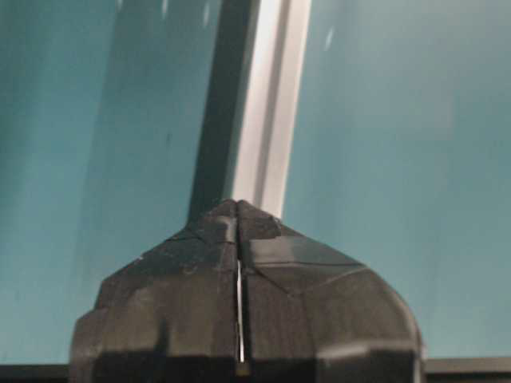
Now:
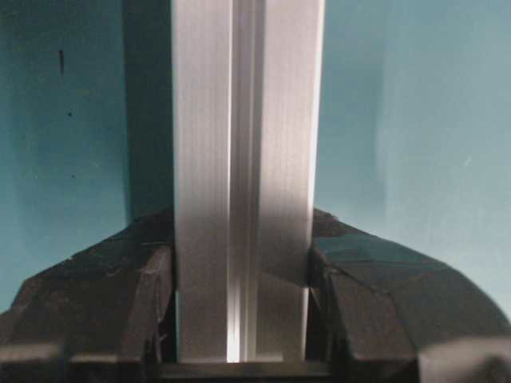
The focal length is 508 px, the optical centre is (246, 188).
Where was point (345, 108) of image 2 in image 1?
[296, 170]
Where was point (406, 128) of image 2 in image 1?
[322, 184]
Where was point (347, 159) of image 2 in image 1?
[295, 194]
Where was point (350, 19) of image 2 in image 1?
[301, 133]
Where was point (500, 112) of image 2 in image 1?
[364, 183]
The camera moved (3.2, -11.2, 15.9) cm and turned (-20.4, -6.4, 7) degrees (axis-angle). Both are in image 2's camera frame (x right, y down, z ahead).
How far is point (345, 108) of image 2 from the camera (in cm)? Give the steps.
Same point in image 1: (296, 170)
Lens distortion: small
Corrected for the turn = (296, 170) rotated by (20.4, 6.4, -7) degrees = (347, -34)
Shift in y = -34 - 108 = -142 px
Pixels from centre = -34 - 188 = -222 px
Depth = (focal length * move down - pixels from centre * move ahead) / shift = (508 * (-11.2) - (-222) * 15.9) / (-142) = (-5689.6 - (-3529.8)) / (-142) = -2159.8 / (-142) = 15.2 cm
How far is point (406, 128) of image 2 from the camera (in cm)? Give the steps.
Same point in image 1: (322, 184)
Lens distortion: small
Corrected for the turn = (322, 184) rotated by (20.4, 6.4, -7) degrees = (377, -22)
Shift in y = -22 - 128 = -150 px
Pixels from centre = -22 - 188 = -210 px
Depth = (focal length * move down - pixels from centre * move ahead) / shift = (508 * (-11.2) - (-210) * 15.9) / (-150) = (-5689.6 - (-3339)) / (-150) = -2350.6 / (-150) = 15.7 cm
